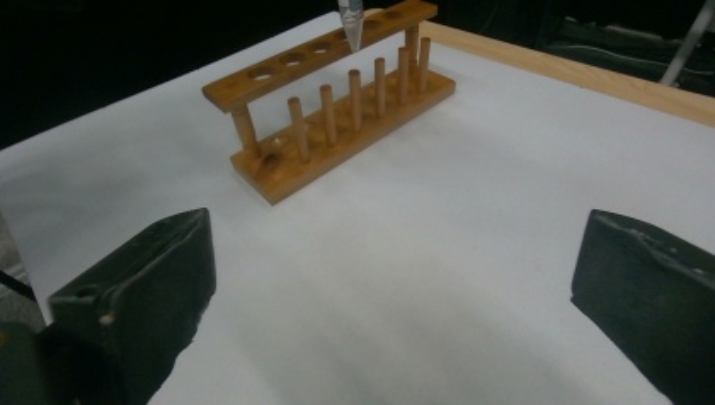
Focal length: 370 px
[request] How do the point at (x=450, y=176) and the point at (x=169, y=317) compare, which is closer to the camera?
[reply] the point at (x=169, y=317)
[request] What's the depth of the point at (x=601, y=62) in this frame? (in inches) No need to be exact.
[reply] about 64 in
[request] Tell me the distance between the point at (x=293, y=249) and the point at (x=169, y=317). (in inches) No need to be exact.
[reply] about 8 in
[request] Is distance camera to the point at (x=293, y=249) smaller than 20 in?
[reply] yep
[request] Estimate the distance that separates the point at (x=155, y=38) and the point at (x=406, y=174). (in inches) No need to be exact.
[reply] about 21 in
[request] Which is at a greater distance from the camera, the point at (x=155, y=38) or the point at (x=406, y=174)?
[reply] the point at (x=155, y=38)
[request] What's the depth to the point at (x=111, y=281)? (in inches) No need to be exact.
[reply] about 2 in
